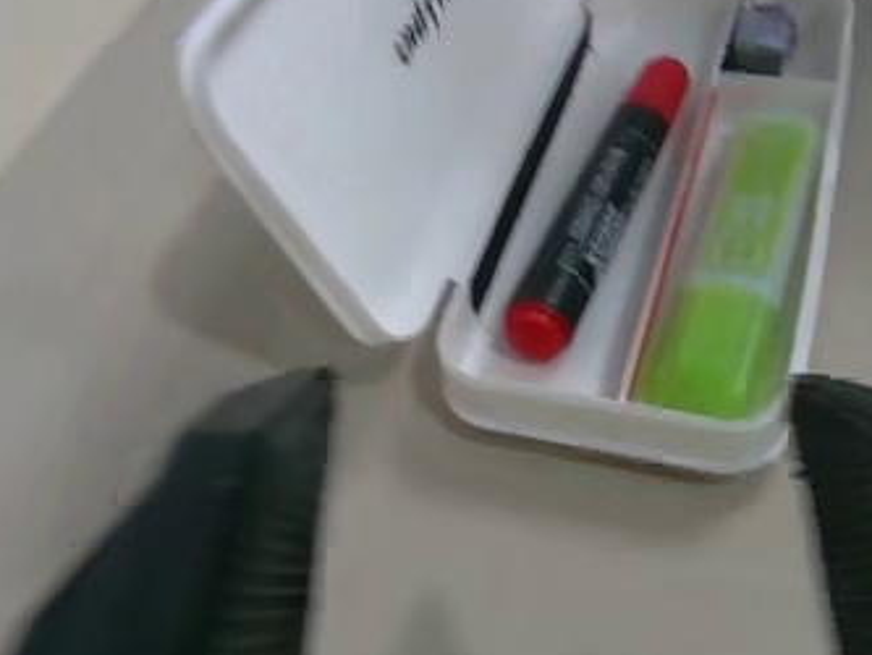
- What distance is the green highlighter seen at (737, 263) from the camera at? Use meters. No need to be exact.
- approx. 0.26 meters
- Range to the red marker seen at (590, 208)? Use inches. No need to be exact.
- approx. 11 inches
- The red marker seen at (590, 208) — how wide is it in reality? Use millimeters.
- approx. 17 millimeters
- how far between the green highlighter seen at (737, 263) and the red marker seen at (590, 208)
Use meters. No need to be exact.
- approx. 0.04 meters
